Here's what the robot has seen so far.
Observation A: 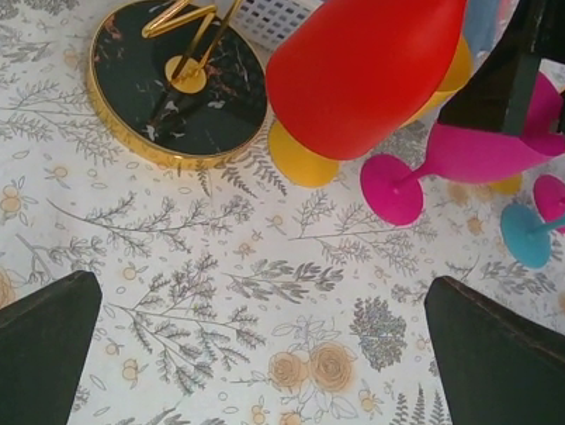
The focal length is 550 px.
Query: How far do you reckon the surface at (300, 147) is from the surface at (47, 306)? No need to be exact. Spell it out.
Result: Sixteen inches.
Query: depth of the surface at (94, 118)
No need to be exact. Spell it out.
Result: Seventeen inches.
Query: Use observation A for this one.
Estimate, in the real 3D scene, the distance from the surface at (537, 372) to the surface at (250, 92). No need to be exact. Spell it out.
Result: Sixteen inches.
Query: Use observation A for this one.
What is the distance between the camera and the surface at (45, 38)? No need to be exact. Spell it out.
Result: Seventeen inches.
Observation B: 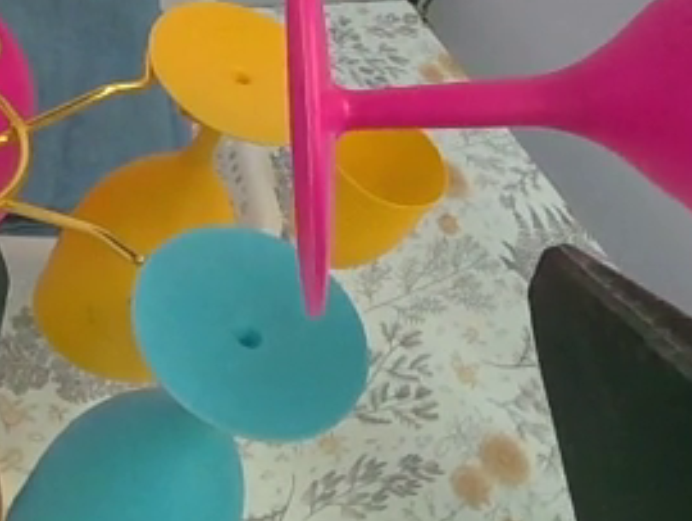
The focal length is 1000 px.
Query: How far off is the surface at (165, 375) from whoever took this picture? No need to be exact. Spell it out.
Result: Eleven inches.
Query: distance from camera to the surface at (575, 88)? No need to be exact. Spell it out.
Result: Seven inches.
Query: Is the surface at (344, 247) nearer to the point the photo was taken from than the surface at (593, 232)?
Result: Yes.
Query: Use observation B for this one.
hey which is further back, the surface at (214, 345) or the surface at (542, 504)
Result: The surface at (542, 504).
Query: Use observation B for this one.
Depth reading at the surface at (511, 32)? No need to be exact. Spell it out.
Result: Forty inches.
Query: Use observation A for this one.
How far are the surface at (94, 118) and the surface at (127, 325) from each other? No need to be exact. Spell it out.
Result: Six inches.
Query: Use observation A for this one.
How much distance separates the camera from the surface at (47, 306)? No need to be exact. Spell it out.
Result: Five inches.
